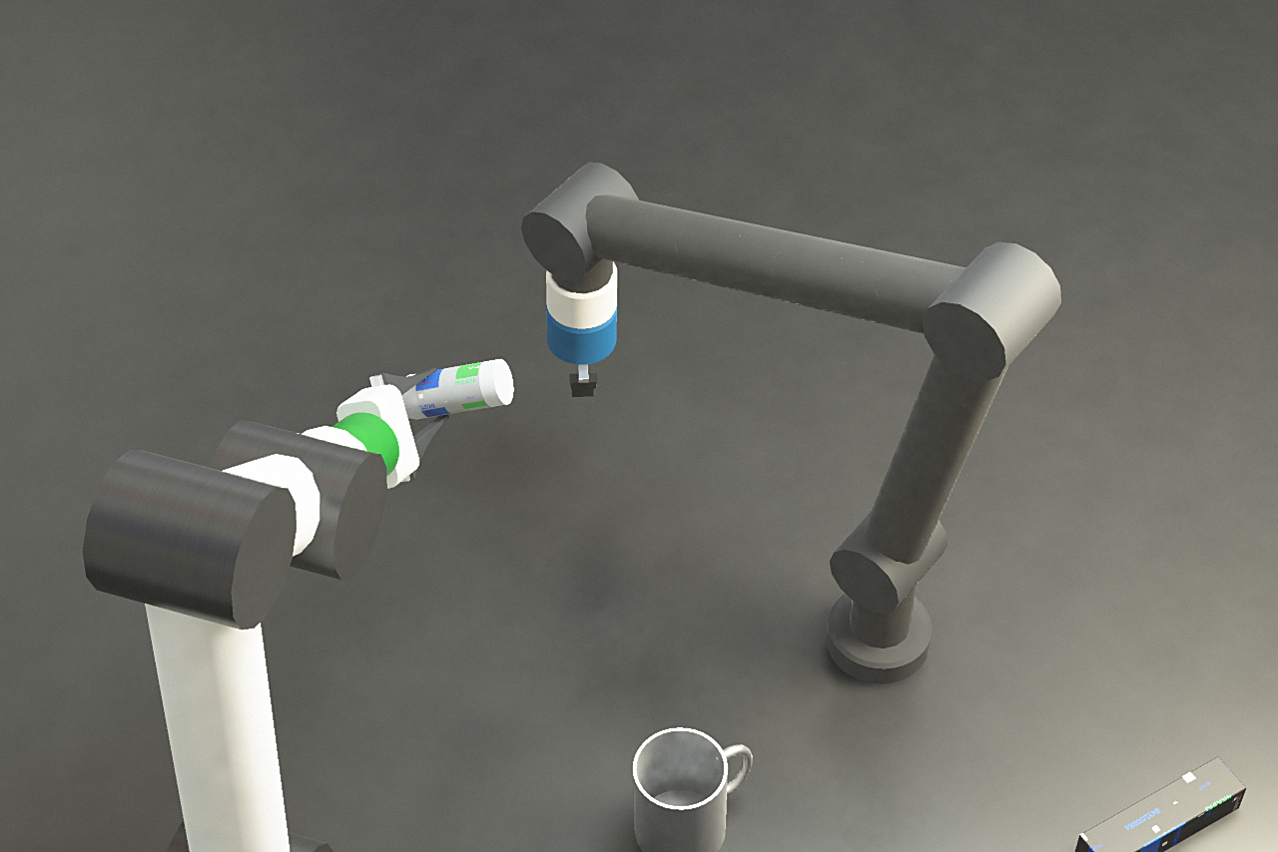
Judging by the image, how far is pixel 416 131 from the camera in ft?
9.12

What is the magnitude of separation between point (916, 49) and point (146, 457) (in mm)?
1559

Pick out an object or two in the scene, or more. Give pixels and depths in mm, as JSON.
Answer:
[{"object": "bottle", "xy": [460, 390], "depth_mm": 2052}]

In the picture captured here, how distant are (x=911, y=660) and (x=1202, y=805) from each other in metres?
0.32

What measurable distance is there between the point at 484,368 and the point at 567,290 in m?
0.15

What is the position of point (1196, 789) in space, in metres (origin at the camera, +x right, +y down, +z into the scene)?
(0.536, 0.350, 2.093)

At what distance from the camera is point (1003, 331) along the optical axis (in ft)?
5.79

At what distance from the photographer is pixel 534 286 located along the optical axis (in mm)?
2597

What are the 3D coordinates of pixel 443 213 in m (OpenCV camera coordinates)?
(-0.240, -0.261, 2.680)

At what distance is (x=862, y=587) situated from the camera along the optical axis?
212.4 centimetres

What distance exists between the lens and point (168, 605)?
5.180ft

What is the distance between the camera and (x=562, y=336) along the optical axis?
7.230 feet

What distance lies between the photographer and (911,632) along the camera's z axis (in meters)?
2.22

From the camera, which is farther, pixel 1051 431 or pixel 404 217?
pixel 404 217

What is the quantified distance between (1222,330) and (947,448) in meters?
0.74

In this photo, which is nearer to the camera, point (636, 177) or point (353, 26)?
point (636, 177)

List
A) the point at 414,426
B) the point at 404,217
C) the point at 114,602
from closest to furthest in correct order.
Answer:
1. the point at 114,602
2. the point at 414,426
3. the point at 404,217

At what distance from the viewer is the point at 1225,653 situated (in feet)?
7.35
